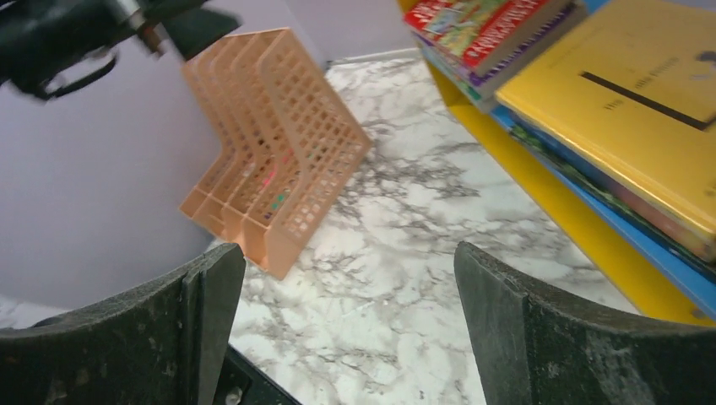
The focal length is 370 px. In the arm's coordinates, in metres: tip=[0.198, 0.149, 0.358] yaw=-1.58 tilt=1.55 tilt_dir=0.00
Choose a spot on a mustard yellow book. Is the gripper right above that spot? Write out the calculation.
Mustard yellow book: pixel (615, 92)
Where the gripper would land: (515, 400)
Error right in the picture ~ 0.164 m
Error up in the picture ~ 0.178 m
Picture right, in the arm's axes = (cos(yaw), sin(yaw)) = (cos(-1.58), sin(-1.58)) = (-0.009, -1.000)
Picture up, in the arm's axes = (-sin(yaw), cos(yaw)) = (1.000, -0.009)
Move = error right * picture right + error up * picture up = 0.164 * (-0.009, -1.000) + 0.178 * (1.000, -0.009) = (0.177, -0.166) m
Goal = tip + move = (0.198, 0.149) + (0.177, -0.166) = (0.375, -0.017) m
Length of the move = sqrt(0.177**2 + (-0.166)**2) = 0.243 m
Lined up (within 0.02 m)? 0.243 >= 0.02, so no
